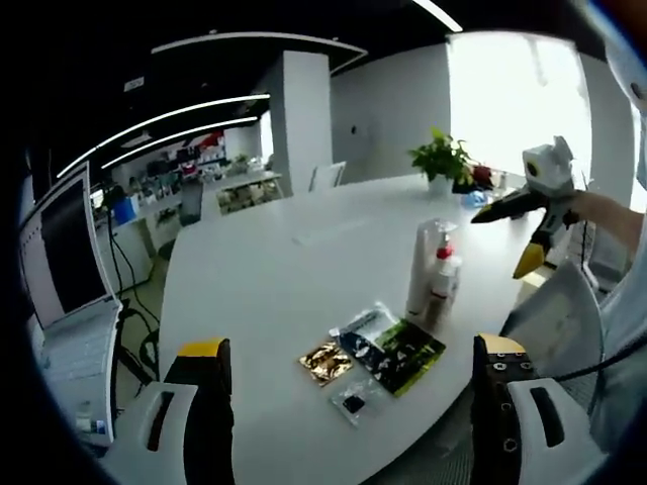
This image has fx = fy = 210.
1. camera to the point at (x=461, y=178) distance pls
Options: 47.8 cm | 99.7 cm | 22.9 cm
99.7 cm
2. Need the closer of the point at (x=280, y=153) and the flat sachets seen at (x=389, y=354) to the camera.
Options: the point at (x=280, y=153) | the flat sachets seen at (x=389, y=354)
the flat sachets seen at (x=389, y=354)
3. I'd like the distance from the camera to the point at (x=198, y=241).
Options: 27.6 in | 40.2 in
27.6 in
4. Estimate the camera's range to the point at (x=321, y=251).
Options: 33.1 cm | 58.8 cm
58.8 cm
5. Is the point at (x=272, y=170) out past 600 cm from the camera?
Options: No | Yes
No
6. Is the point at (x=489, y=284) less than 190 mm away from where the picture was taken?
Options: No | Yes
No
